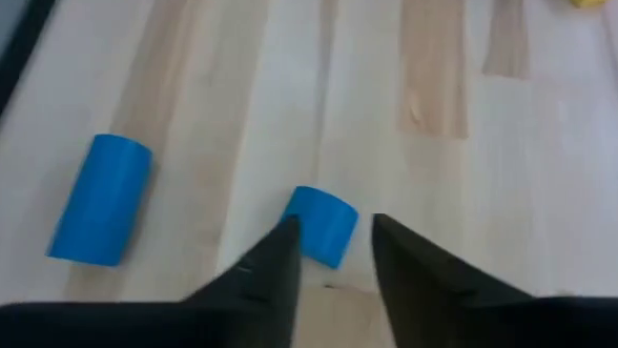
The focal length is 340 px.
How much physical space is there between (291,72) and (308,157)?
0.192ft

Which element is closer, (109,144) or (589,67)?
(109,144)

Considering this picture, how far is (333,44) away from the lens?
0.223 m

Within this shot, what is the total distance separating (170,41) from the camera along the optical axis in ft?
0.725

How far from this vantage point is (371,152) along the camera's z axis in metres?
0.199

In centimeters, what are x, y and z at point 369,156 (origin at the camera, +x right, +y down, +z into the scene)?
(3.5, -1.0, 19.8)

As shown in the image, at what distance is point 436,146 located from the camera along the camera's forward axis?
201 mm

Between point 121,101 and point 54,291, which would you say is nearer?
point 54,291

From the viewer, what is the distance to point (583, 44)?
0.228 meters

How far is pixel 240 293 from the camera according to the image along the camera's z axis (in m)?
0.060

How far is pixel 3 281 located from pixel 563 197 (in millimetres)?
304

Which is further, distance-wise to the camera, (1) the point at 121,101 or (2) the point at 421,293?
(1) the point at 121,101

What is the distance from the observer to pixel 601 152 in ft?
0.664

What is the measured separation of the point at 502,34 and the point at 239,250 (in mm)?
222

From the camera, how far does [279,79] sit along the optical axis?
0.213 metres

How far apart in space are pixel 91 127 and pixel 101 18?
81mm

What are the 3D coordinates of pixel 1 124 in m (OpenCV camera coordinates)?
(-0.180, -0.029, 0.199)
